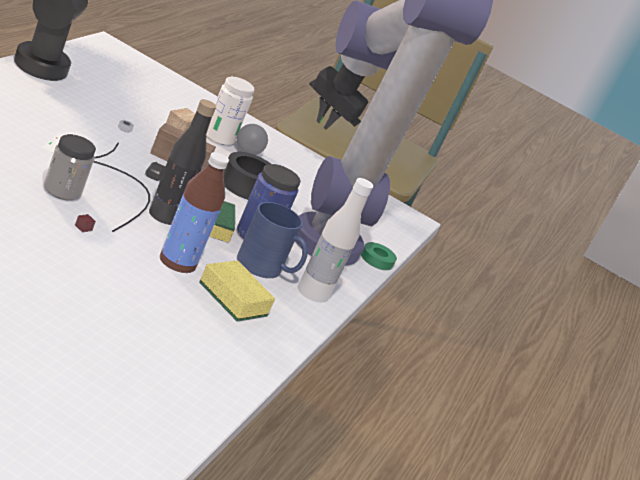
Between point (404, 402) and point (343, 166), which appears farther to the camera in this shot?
point (404, 402)

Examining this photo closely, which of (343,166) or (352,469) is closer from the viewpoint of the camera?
(343,166)

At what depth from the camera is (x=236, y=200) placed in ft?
7.342

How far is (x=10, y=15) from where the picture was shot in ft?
14.612

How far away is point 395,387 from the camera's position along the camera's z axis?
3.290 metres

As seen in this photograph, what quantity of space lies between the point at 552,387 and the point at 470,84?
98.3 centimetres

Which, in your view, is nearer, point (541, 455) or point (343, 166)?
point (343, 166)

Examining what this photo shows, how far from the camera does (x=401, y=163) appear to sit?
346.5cm

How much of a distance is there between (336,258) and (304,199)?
395 mm

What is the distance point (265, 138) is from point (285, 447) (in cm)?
85.1

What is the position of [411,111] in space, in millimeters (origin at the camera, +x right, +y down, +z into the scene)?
(160, -225, 2034)

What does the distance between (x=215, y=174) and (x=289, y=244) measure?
8.44 inches

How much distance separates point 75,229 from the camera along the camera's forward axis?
1920 mm

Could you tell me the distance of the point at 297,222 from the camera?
6.688ft

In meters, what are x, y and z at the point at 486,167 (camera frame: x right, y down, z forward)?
(0.730, -0.318, 5.098)

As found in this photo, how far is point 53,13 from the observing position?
90.26 inches

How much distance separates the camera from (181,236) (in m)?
1.904
